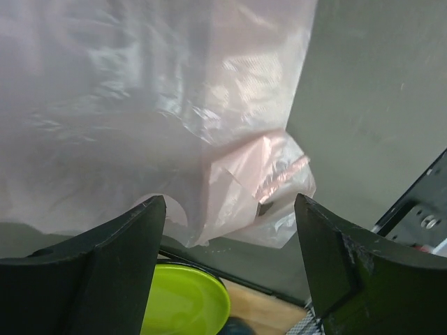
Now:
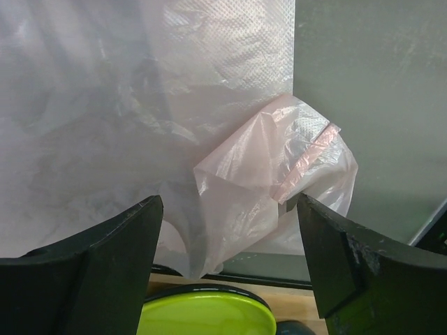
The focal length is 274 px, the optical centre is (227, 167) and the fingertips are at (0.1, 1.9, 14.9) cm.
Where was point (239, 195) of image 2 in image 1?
[236, 190]
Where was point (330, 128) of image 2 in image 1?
[303, 158]
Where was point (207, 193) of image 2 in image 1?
[214, 184]
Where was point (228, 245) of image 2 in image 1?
[218, 227]
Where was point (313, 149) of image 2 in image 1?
[290, 170]
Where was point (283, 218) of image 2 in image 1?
[257, 217]
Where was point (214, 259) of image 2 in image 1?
[206, 235]
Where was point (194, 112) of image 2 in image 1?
[220, 125]
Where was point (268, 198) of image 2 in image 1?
[253, 198]
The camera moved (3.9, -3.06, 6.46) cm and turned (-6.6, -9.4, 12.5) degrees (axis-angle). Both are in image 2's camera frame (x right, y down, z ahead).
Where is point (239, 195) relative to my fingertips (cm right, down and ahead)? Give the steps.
Match in image 1: (236, 190)
Lens distortion: small
Corrected for the turn = (236, 190) rotated by (6.6, 9.4, -12.5) degrees = (283, 151)
Parallax in x = 283 − 239 = 44 px
Pixels from centre = 283 − 227 = 56 px
Depth = (focal length × move right − pixels from centre × move ahead) ÷ parallax = (274 × 3.9 − 56 × 6.46) ÷ 44 = (1068.6 − 361.76) ÷ 44 = 706.84 ÷ 44 = 16.1 cm
Right of the camera = (x − centre x) × depth ÷ focal length = (239 − 227) × 16.1 ÷ 274 = 0.7 cm
Down from the camera = (y − centre y) × depth ÷ focal length = (195 − 167) × 16.1 ÷ 274 = 1.6 cm
Offset = (right, down, depth) − fingertips = (0.7, 1.6, 16.1) − (0.1, 1.9, 14.9) = (0.6, -0.3, 1.2) cm
Would closing now pinch that exact spot? maybe
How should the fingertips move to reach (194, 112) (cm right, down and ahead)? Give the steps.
Match in image 1: (220, 125)
Lens distortion: small
Corrected for the turn = (220, 125) rotated by (6.6, 9.4, -12.5) degrees = (252, 89)
Parallax in x = 252 − 194 = 58 px
Pixels from centre = 252 − 227 = 25 px
Depth = (focal length × move right − pixels from centre × move ahead) ÷ parallax = (274 × 3.9 − 25 × 6.46) ÷ 58 = (1068.6 − 161.5) ÷ 58 = 907.1 ÷ 58 = 15.6 cm
Right of the camera = (x − centre x) × depth ÷ focal length = (194 − 227) × 15.6 ÷ 274 = -1.9 cm
Down from the camera = (y − centre y) × depth ÷ focal length = (112 − 167) × 15.6 ÷ 274 = -3.1 cm
Offset = (right, down, depth) − fingertips = (-1.9, -3.1, 15.6) − (0.1, 1.9, 14.9) = (-2.0, -5.0, 0.7) cm
Would closing now pinch that exact spot? no
